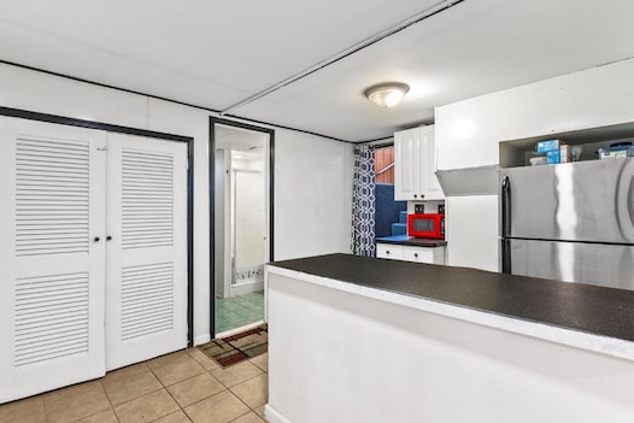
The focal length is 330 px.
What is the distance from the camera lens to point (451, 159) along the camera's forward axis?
3226mm

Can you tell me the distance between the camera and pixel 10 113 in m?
2.26

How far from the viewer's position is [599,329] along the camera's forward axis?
2.94 feet

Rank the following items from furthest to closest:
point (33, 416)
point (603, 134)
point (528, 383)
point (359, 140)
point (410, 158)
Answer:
point (359, 140) → point (410, 158) → point (603, 134) → point (33, 416) → point (528, 383)

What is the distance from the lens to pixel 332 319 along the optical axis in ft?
5.54

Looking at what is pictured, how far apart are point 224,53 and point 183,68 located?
1.40 feet

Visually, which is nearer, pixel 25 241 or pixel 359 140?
pixel 25 241

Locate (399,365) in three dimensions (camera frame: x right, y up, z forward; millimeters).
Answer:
(355, -668, 1397)

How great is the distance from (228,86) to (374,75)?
121 cm

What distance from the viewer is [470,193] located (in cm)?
330

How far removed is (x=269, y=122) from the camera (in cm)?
385

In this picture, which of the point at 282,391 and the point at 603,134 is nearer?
the point at 282,391

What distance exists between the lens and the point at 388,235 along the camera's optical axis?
5.31 meters

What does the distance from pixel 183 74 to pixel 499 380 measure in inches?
107

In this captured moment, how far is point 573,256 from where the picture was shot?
2.36m

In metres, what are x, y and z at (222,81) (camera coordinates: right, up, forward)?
(-0.77, 1.06, 2.66)

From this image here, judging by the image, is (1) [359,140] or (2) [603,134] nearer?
(2) [603,134]

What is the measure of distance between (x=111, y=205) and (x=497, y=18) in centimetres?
304

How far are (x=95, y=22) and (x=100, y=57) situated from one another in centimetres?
48

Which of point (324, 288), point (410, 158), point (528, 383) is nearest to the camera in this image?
point (528, 383)

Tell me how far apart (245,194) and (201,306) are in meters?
2.19

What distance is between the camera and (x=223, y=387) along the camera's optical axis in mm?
2458

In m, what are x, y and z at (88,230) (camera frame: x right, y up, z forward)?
(-1.84, -0.16, 2.57)
